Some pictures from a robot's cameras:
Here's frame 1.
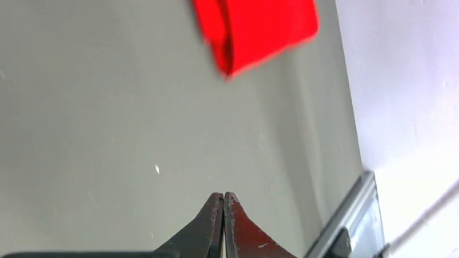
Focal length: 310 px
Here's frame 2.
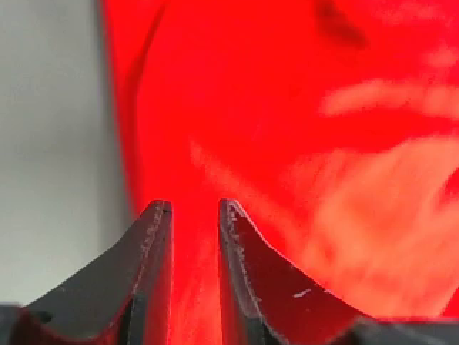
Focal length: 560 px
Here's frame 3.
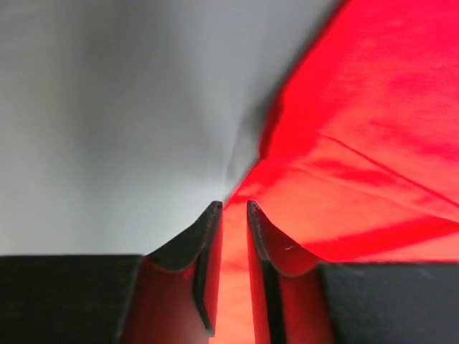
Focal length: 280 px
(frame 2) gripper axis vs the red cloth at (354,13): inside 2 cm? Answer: no
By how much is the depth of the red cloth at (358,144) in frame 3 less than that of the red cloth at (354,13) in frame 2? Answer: 2.7 cm
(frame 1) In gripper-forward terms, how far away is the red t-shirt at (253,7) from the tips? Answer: 34.7 cm
